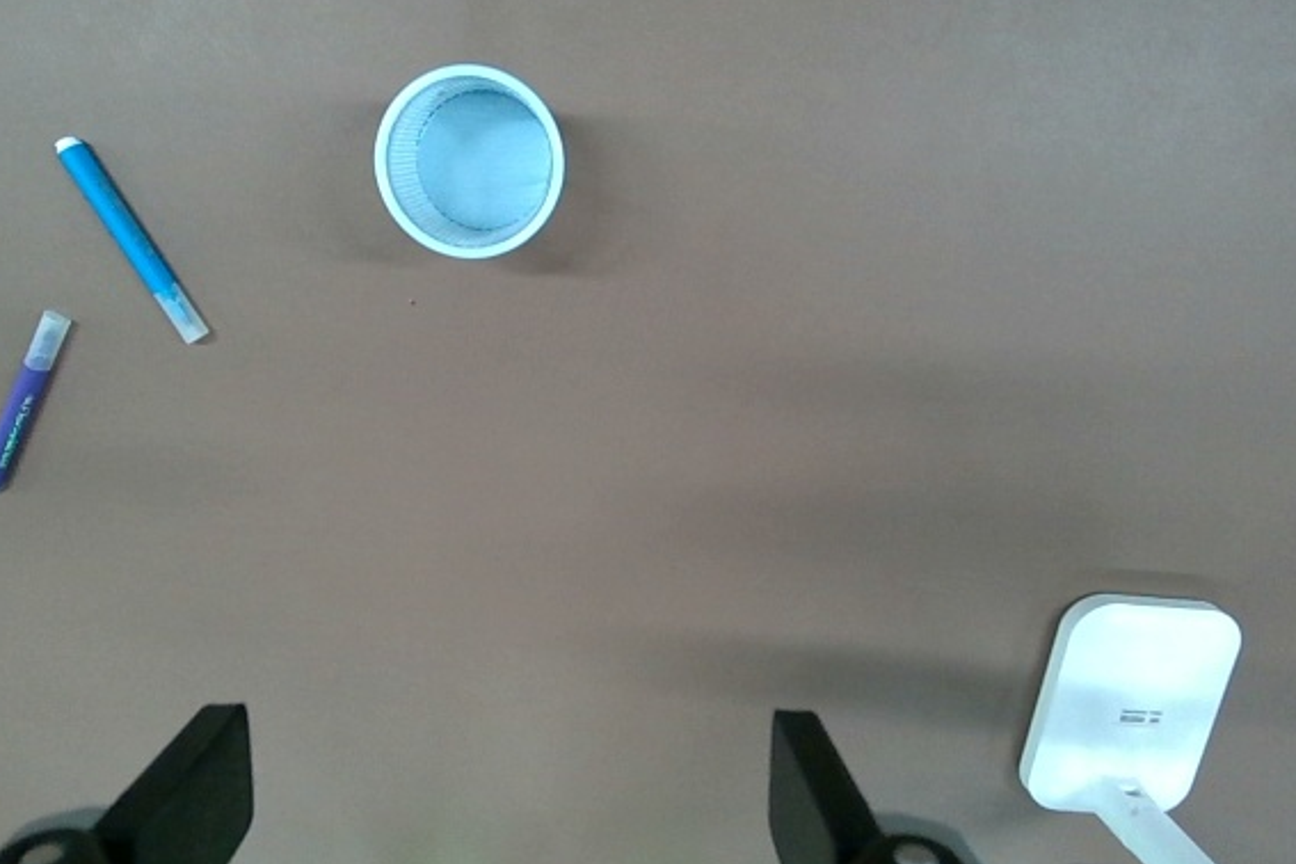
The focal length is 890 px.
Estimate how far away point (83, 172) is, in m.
0.504
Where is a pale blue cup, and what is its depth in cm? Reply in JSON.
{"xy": [469, 145], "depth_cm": 50.9}
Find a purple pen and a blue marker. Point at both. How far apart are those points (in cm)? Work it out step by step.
Purple pen: at (17, 417), depth: about 54.7 cm
Blue marker: at (78, 161), depth: about 50.3 cm
Gap in the image plane: about 16.0 cm
Depth gap = 54.7 - 50.3 = 4.4 cm
Straight-line distance = sqrt(gap in the image plane^2 + depth gap^2) = sqrt(16.0^2 + 4.4^2) = 16.6 cm
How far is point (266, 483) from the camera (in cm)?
57.1
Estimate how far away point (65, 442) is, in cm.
56.2
